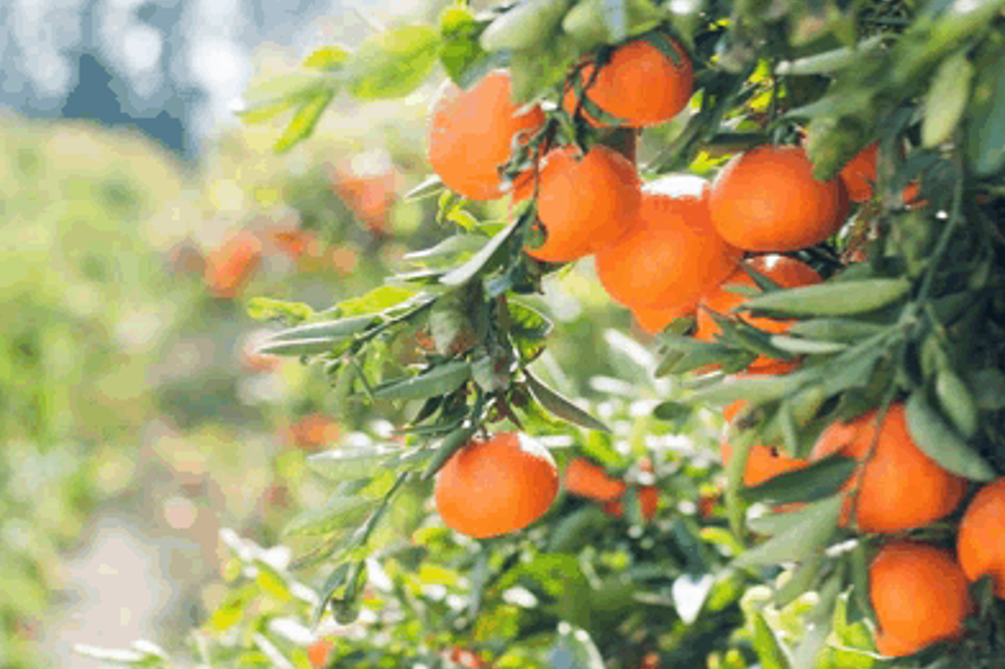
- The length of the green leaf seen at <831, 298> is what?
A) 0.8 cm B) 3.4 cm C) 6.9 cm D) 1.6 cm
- C
